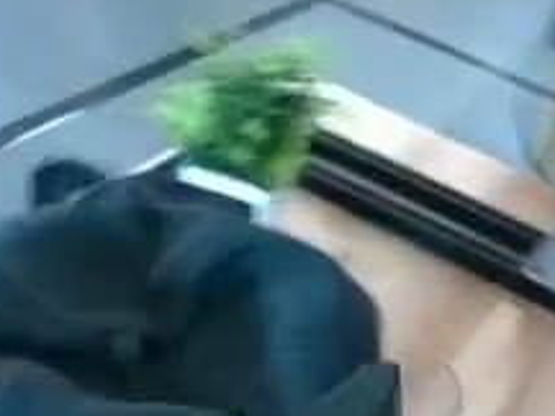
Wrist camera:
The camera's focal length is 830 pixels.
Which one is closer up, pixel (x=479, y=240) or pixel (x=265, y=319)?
Pixel (x=265, y=319)

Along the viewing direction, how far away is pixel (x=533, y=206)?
Roughly 73.6 centimeters

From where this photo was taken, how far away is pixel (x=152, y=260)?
Roughly 43.3 centimeters

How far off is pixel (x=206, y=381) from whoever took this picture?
Roughly 41.0 centimeters

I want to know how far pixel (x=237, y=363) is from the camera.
Roughly 41.4 centimeters

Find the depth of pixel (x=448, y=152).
Roughly 79.5 centimeters

